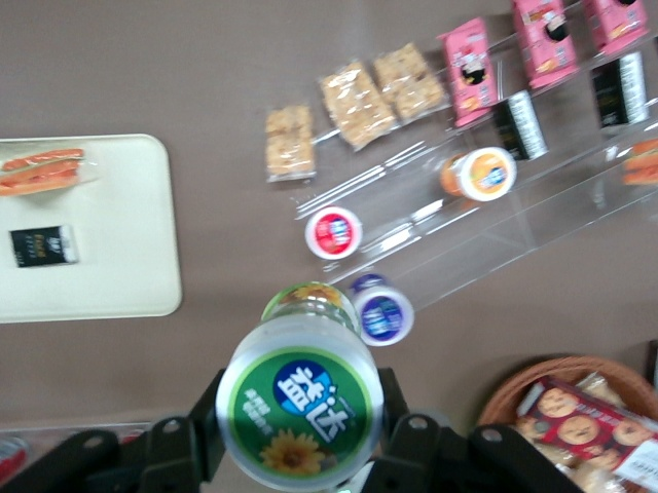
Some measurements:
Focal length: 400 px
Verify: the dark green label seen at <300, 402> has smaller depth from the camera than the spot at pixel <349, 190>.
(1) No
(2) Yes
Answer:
(2)
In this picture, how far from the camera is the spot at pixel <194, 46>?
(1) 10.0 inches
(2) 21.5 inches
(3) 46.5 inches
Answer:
(2)
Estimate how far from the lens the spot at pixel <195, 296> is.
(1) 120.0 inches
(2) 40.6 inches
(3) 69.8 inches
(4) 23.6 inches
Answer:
(4)
